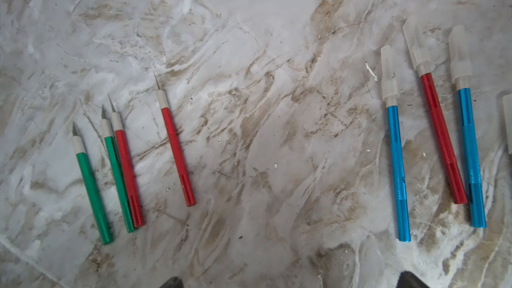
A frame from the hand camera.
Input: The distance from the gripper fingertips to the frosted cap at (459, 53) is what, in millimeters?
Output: 201 mm.
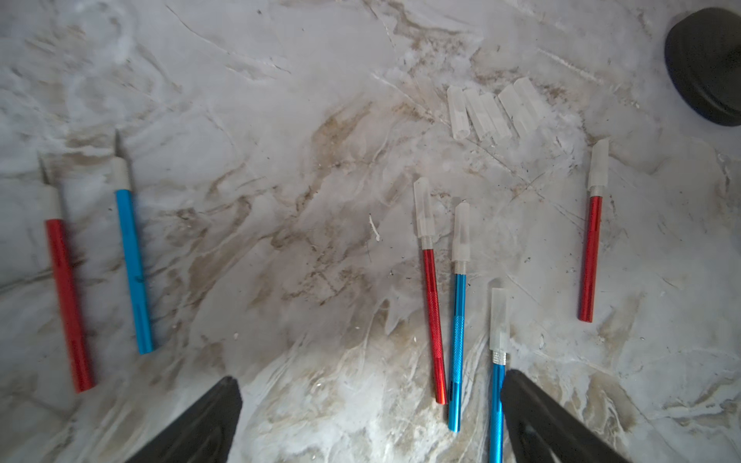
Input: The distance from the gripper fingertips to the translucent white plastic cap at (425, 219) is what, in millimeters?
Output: 115 mm.
